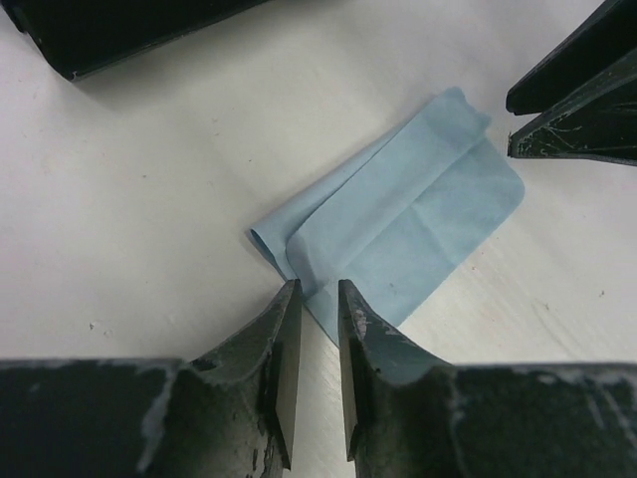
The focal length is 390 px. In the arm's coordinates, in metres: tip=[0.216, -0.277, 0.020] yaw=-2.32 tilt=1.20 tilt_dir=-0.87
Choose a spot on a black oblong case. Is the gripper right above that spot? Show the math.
Black oblong case: pixel (120, 30)
Going straight down, the gripper lands at: (312, 292)
Error right in the image ≈ -0.083 m
Error up in the image ≈ 0.101 m
Image right, in the arm's axes = (cos(yaw), sin(yaw)) = (cos(-2.32), sin(-2.32)) = (-0.681, -0.732)
Image up, in the arm's axes = (-sin(yaw), cos(yaw)) = (0.732, -0.681)
Move = error right × image right + error up × image up = -0.083 × (-0.681, -0.732) + 0.101 × (0.732, -0.681) = (0.130, -0.008) m
New position = tip + move = (0.216, -0.277) + (0.130, -0.008) = (0.346, -0.285) m
Length of the move = √(0.130² + (-0.008)²) = 0.130 m
Lined up (within 0.02 m)? 0.130 ≥ 0.02, so no
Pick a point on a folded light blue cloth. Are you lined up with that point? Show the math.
Folded light blue cloth: pixel (398, 219)
Going straight down, the gripper lands at: (312, 292)
Error right in the image ≈ 0.041 m
Error up in the image ≈ 0.035 m
Image right, in the arm's axes = (cos(yaw), sin(yaw)) = (cos(-2.32), sin(-2.32)) = (-0.681, -0.732)
Image up, in the arm's axes = (-sin(yaw), cos(yaw)) = (0.732, -0.681)
Move = error right × image right + error up × image up = 0.041 × (-0.681, -0.732) + 0.035 × (0.732, -0.681) = (-0.002, -0.054) m
New position = tip + move = (0.216, -0.277) + (-0.002, -0.054) = (0.214, -0.331) m
Length of the move = √((-0.002)² + (-0.054)²) = 0.054 m
Lined up (within 0.02 m)? 0.054 ≥ 0.02, so no
